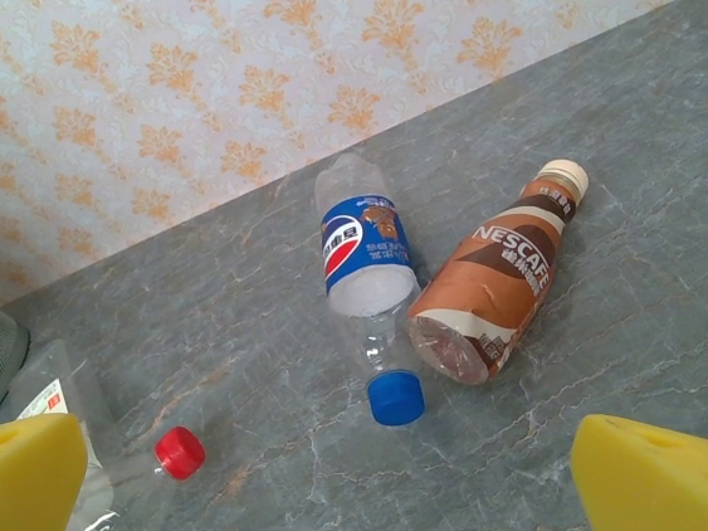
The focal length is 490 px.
For the red cap at (180,452) to get to the brown-label bottle at (501,285), it must be dragged across the image to the right.
compared to the blue-label bottle at (362,251), the red cap at (180,452) is more to the left in this shot.
Sliding the red cap at (180,452) over to the brown-label bottle at (501,285) would move it in the image in this vertical direction: up.
Vertical direction of the blue-label bottle at (362,251) from the red cap at (180,452) in the frame: up
